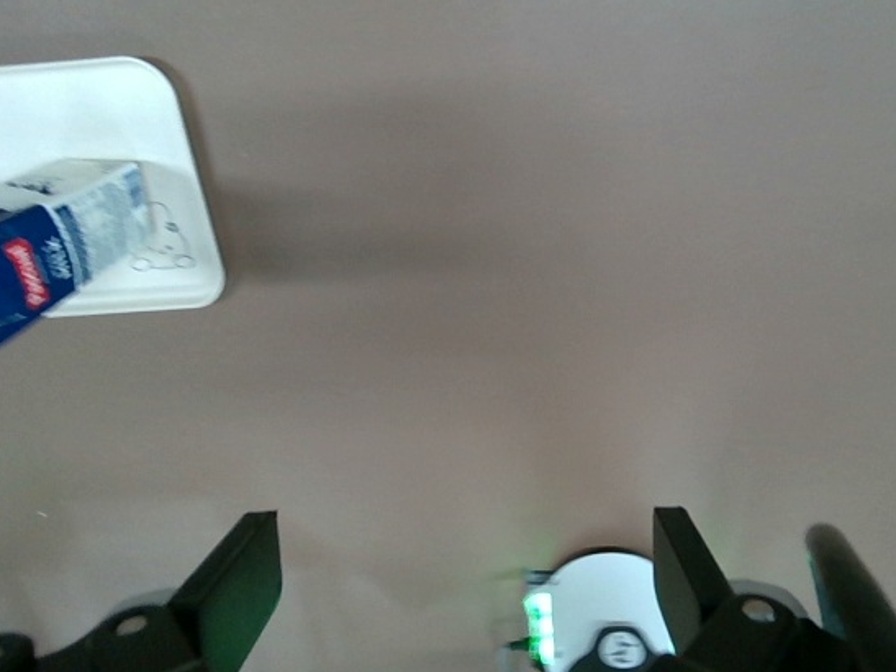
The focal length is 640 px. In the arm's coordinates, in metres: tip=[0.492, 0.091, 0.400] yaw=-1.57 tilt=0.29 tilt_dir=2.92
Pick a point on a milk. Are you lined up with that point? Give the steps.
Milk: at (54, 254)
Going straight down, the gripper lands at: (521, 171)
Offset right in the image ~ -0.320 m
Offset up in the image ~ -0.030 m
Image right, in the arm's axes = (cos(yaw), sin(yaw)) = (cos(-1.57), sin(-1.57)) = (0.001, -1.000)
Image up, in the arm's axes = (-sin(yaw), cos(yaw)) = (1.000, 0.001)
Move = offset right * image right + offset up * image up = -0.320 * (0.001, -1.000) + (-0.030) * (1.000, 0.001) = (-0.030, 0.320) m
Goal = tip + move = (0.492, 0.091) + (-0.030, 0.320) = (0.462, 0.411) m
Length of the move = sqrt((-0.030)**2 + 0.320**2) = 0.321 m
Lined up (within 0.02 m)? 0.321 >= 0.02, so no
